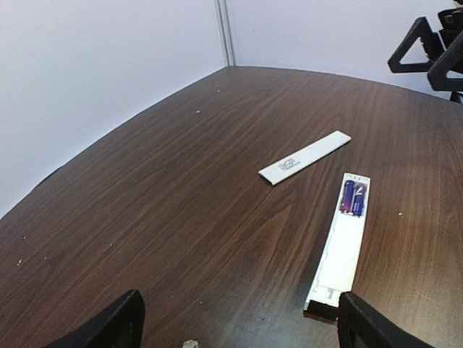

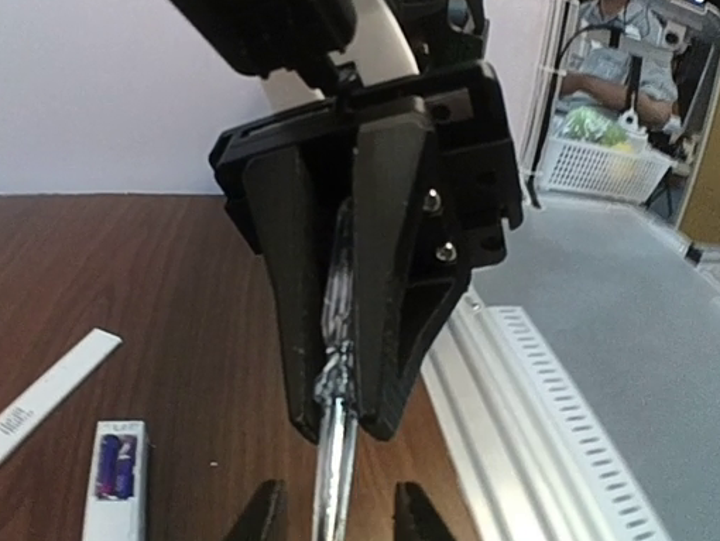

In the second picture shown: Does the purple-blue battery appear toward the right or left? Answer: left
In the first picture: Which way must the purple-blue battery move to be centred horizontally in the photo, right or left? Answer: left
